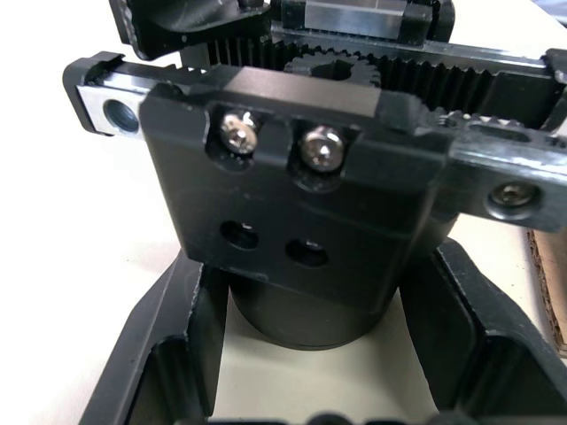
Prompt: For point (115, 379) and point (118, 282), which is farther from the camera?
Response: point (118, 282)

Prompt: For point (209, 317) and point (314, 193), which is farther from the camera?
Response: point (209, 317)

Prompt: For point (519, 276) and point (121, 77), which is farther from the camera?
Response: point (519, 276)

Prompt: Need depth of point (220, 378) from the camera. Use mm.
Response: roughly 82 millimetres

Prompt: How far would I have to move to get from point (519, 276) to point (314, 193) in a straight line? Use mm.
Response: roughly 88 millimetres

